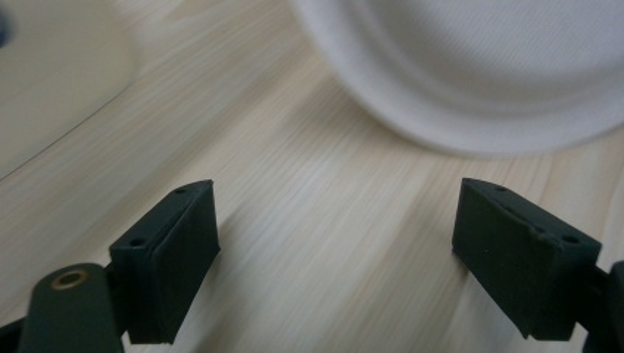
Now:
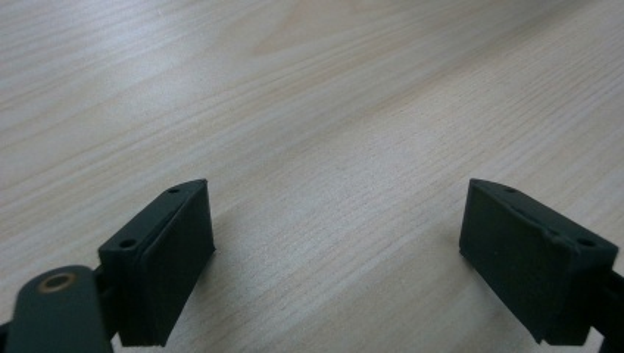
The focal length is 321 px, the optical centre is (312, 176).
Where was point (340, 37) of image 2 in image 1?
out of view
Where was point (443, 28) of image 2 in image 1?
out of view
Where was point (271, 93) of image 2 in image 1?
out of view
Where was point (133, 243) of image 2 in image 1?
on the gripper
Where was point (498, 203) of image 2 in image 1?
on the gripper
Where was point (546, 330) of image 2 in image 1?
on the gripper
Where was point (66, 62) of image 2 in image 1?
out of view
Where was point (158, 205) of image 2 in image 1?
on the gripper
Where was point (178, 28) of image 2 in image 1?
out of view
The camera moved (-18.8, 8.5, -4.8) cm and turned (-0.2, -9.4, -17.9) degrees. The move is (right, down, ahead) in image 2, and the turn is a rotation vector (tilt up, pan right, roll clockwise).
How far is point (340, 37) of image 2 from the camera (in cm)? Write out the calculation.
Match in image 1: out of view, so can't triangulate
Estimated depth ≈ 15.9 cm
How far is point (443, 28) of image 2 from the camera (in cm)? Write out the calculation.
Match in image 1: out of view, so can't triangulate
Estimated depth ≈ 16.4 cm
